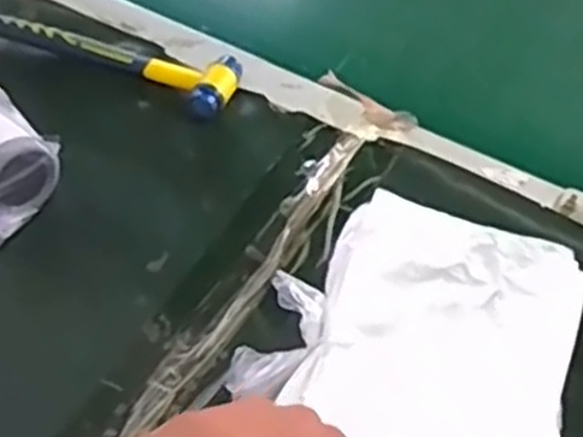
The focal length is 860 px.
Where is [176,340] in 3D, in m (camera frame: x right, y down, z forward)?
(-0.071, 0.078, 0.542)

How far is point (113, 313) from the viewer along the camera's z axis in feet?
1.811

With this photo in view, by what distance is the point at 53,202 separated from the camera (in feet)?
2.042

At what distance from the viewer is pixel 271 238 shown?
59.7 cm

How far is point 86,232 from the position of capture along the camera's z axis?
0.605 m

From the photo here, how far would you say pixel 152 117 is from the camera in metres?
0.672

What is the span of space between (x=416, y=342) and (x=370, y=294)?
0.040 meters

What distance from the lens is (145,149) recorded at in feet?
2.152

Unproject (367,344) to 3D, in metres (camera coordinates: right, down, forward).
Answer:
(0.044, 0.073, 0.479)

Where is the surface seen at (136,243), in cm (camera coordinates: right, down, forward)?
(-10.4, 1.9, 59.5)

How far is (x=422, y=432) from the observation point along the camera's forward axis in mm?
448

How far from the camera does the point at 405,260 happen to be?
51.0 cm

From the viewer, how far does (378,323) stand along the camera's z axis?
0.491 m
